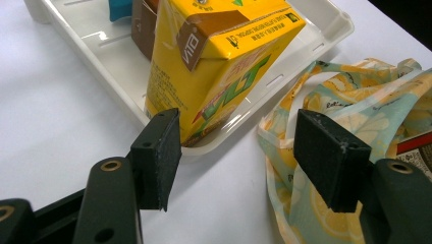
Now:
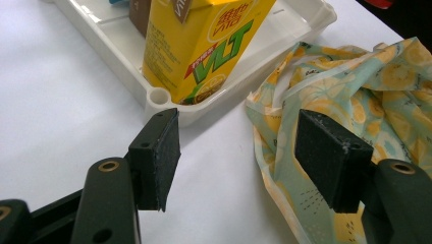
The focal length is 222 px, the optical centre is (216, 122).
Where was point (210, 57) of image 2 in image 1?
[221, 96]
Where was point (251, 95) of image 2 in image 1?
[262, 120]
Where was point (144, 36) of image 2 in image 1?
[148, 59]
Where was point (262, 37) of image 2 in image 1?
hidden
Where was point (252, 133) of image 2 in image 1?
[264, 165]
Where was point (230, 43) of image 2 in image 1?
[244, 79]
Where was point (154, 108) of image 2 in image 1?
hidden
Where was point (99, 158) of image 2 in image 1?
hidden
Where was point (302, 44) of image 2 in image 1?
[318, 62]
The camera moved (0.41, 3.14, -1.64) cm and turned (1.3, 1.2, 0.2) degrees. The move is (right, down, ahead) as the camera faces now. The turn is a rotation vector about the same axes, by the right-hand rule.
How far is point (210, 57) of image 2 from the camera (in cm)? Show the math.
In image 1: (221, 96)
Lens distortion: small
Without the rotation = (221, 96) rotated by (-1.3, -1.2, -0.2) degrees = (216, 101)
Parallax in y = 101 - 57 = 44 px
Pixels from centre = 101 - 122 = -21 px
Depth = (focal length * move down - pixels from centre * move ahead) / parallax = (222 * 3.14 - (-21) * (-1.64)) / 44 = (697.08 - 34.44) / 44 = 662.64 / 44 = 15.1 cm
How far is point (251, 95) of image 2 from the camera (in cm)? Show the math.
In image 1: (262, 120)
Lens distortion: small
Without the rotation = (262, 120) rotated by (-1.3, -1.2, -0.2) degrees = (257, 125)
Parallax in y = 125 - 95 = 30 px
Pixels from centre = 125 - 122 = 3 px
Depth = (focal length * move down - pixels from centre * move ahead) / parallax = (222 * 3.14 - 3 * (-1.64)) / 30 = (697.08 - (-4.92)) / 30 = 702 / 30 = 23.4 cm
